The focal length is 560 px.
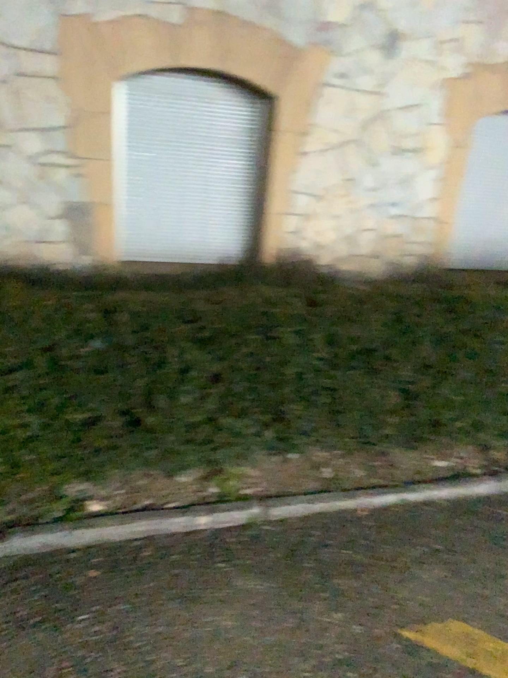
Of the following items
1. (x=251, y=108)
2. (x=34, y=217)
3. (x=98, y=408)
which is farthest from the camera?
(x=251, y=108)

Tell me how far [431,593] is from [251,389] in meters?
0.89

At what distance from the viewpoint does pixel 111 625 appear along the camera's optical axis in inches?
64.9

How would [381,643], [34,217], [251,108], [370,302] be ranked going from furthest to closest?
[251,108]
[34,217]
[370,302]
[381,643]

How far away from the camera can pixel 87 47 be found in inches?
166

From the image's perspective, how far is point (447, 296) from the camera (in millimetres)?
2275

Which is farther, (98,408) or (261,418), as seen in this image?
(261,418)

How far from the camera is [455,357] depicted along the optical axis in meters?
2.15

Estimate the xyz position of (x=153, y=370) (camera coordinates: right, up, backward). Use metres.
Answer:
(-0.34, -0.13, -1.89)

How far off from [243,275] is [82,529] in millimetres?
2128

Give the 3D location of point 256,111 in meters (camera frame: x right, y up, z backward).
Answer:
(0.03, 1.88, -4.78)

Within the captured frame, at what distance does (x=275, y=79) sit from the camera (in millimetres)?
4609

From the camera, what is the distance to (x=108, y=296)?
6.19 ft

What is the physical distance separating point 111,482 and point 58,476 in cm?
19

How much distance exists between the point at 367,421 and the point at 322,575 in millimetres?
582

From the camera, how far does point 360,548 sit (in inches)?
79.0

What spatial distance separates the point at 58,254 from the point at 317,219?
2.21 meters

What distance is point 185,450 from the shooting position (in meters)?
2.05

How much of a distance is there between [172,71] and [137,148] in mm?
653

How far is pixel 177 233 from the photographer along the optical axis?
4871mm

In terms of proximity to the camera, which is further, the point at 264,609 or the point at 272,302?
the point at 272,302

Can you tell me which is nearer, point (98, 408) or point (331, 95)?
point (98, 408)

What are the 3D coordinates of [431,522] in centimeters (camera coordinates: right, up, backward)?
(69, -73, -216)
